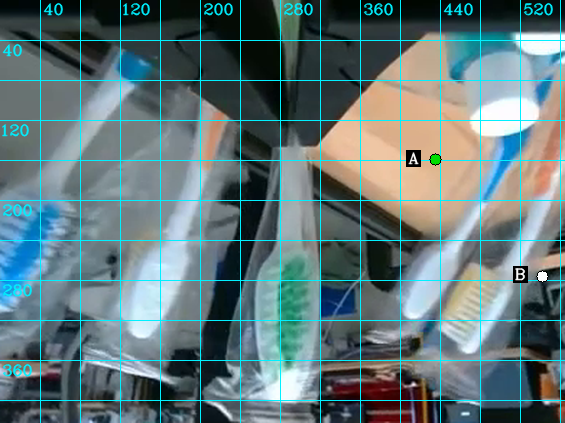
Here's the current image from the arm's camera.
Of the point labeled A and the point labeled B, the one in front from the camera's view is the point labeled A.
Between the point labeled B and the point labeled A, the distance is 1.990 m.
